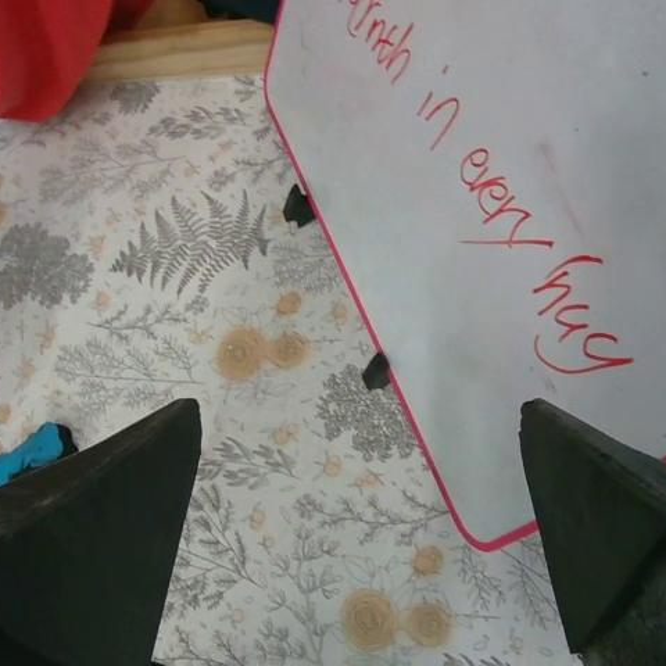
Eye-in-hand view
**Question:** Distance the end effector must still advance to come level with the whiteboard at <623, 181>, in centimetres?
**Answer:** about 11.3 centimetres

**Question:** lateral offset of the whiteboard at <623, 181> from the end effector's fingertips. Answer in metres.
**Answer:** right: 0.101 metres

